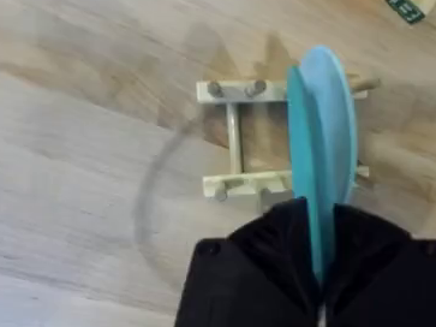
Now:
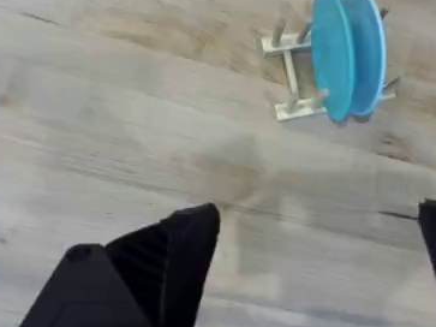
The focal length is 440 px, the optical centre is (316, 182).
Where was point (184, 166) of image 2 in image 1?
[85, 251]
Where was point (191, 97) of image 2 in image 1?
[99, 160]
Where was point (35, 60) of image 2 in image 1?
out of view
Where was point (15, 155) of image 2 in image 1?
out of view
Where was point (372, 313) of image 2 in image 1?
out of view
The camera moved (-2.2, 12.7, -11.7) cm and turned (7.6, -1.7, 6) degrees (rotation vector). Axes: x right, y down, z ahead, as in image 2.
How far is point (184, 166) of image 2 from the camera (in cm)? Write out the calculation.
Same point in image 1: (85, 251)
Lens distortion: small
Without the rotation = (85, 251) rotated by (-7.6, 1.7, -6) degrees = (106, 335)
Disparity in y = 335 − 166 = 169 px
Pixels from centre = 335 − 182 = 153 px
Depth = (focal length × move down − pixels from centre × move ahead) / disparity = (440 × 12.7 − 153 × (-11.7)) / 169 = (5588 − (-1790.1)) / 169 = 7378.1 / 169 = 43.7 cm
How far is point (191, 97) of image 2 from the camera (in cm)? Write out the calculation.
Same point in image 1: (99, 160)
Lens distortion: small
Without the rotation = (99, 160) rotated by (-7.6, 1.7, -6) degrees = (116, 240)
Disparity in y = 240 − 97 = 143 px
Pixels from centre = 240 − 182 = 58 px
Depth = (focal length × move down − pixels from centre × move ahead) / disparity = (440 × 12.7 − 58 × (-11.7)) / 143 = (5588 − (-678.6)) / 143 = 6266.6 / 143 = 43.8 cm
